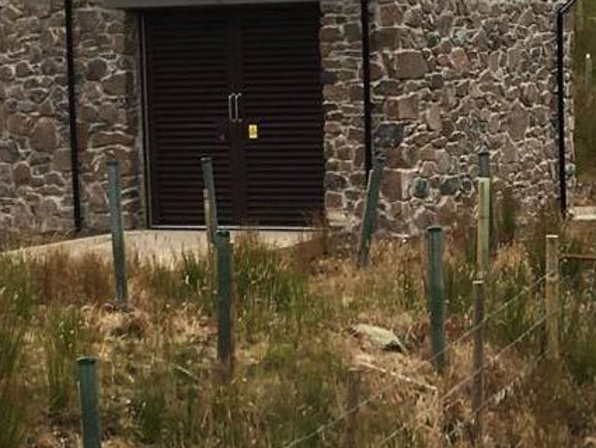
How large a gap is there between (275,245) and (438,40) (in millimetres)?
2684

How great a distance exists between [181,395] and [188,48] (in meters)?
7.00

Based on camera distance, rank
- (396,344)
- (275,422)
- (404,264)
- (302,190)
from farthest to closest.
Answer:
1. (302,190)
2. (404,264)
3. (396,344)
4. (275,422)

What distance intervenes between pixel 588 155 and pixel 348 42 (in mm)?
7950

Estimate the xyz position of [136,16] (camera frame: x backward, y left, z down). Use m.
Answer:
(-16.13, 1.44, -1.90)

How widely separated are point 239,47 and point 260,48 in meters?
0.20

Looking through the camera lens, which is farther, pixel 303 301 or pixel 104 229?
pixel 104 229

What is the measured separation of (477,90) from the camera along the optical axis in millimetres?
16077

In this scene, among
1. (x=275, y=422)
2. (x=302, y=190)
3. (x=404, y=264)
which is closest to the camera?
(x=275, y=422)

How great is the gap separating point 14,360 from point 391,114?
238 inches

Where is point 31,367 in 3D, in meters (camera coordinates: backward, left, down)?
(-9.72, 1.42, 0.78)

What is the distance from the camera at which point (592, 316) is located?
449 inches

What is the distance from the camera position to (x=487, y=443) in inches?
392

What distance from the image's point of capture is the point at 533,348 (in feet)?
35.6

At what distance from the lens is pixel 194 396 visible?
30.9ft

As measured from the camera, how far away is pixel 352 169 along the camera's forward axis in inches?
602

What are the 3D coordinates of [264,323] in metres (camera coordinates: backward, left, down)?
(-10.92, 0.20, 0.62)

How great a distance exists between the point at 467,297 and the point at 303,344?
5.68ft

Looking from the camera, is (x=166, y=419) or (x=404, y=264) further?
(x=404, y=264)

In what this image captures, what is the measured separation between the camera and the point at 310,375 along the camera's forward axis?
32.1ft

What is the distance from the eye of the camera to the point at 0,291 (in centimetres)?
1075

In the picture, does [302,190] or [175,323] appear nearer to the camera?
[175,323]

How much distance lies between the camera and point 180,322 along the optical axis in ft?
36.3
